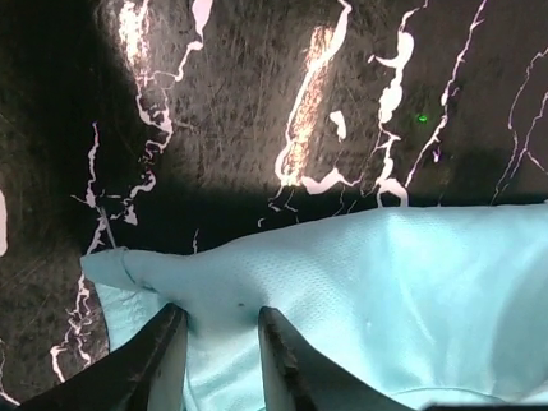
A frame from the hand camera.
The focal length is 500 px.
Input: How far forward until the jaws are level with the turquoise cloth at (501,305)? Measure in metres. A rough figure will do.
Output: 0.05 metres
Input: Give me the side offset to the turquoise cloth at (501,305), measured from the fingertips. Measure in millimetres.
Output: right: 128 millimetres
